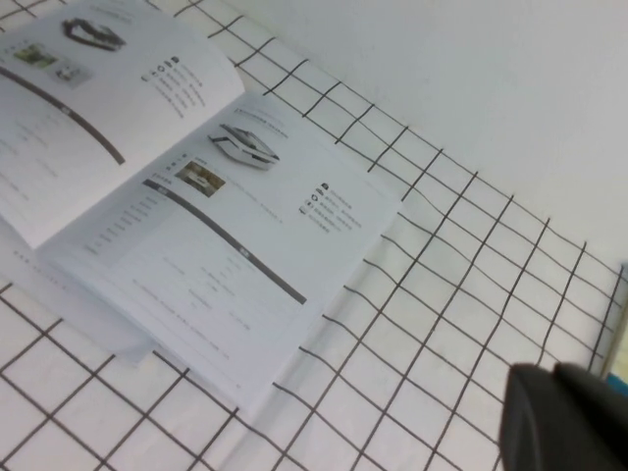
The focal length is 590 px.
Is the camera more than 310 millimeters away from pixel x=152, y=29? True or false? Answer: True.
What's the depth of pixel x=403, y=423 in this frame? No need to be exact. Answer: ~473 millimeters.
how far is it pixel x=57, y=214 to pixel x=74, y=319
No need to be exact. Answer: ~91 millimeters.
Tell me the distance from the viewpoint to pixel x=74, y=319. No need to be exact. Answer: ~445 millimeters.
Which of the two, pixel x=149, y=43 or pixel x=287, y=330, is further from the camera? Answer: Pixel x=149, y=43.
